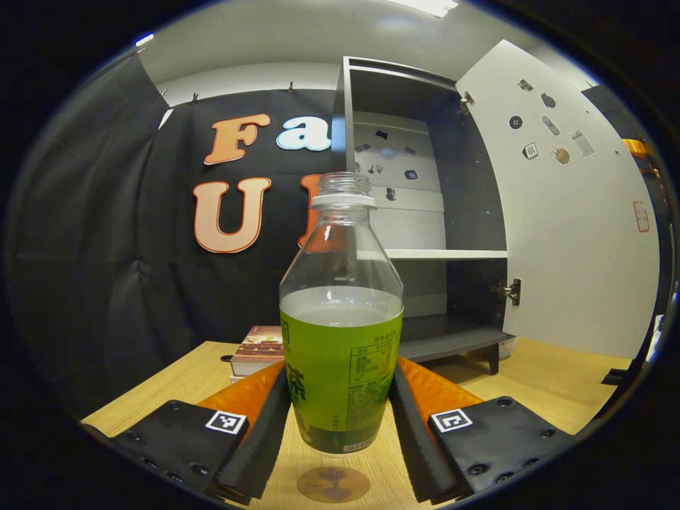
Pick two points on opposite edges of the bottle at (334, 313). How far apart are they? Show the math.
True size ≈ 5.8 cm
Edges: (280, 313), (403, 313)
Apparent size = 403 - 280 = 123 px
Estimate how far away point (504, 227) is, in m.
0.412
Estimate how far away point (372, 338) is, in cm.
9.1
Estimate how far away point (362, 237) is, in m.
0.107
